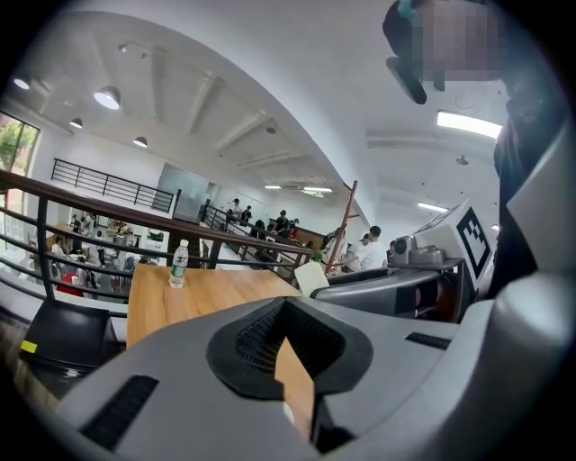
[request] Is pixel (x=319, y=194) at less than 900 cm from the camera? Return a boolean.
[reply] True
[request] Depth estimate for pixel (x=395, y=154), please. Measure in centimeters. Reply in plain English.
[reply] Roughly 218 cm.
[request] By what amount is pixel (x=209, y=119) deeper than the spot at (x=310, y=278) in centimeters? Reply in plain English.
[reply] Something like 292 cm.
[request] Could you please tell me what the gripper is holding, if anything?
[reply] The gripper doesn't appear to be holding anything.
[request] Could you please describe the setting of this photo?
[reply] It is a large indoor space with white walls, dark railings and people in the background.
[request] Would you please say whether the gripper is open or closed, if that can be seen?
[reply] I'm sorry, but it isn't clear from this view whether the gripper is open or closed.
